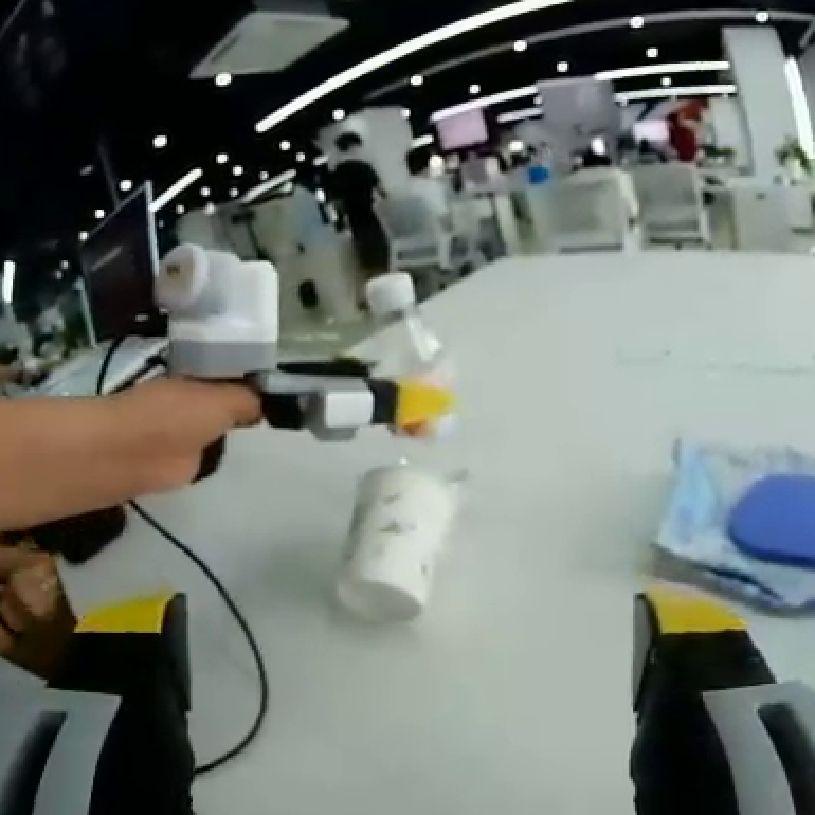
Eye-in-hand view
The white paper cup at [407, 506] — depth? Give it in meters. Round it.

0.27

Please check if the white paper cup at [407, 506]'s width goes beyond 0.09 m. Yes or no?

No

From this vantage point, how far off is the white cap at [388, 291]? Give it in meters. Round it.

0.30

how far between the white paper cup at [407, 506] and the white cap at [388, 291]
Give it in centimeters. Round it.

14

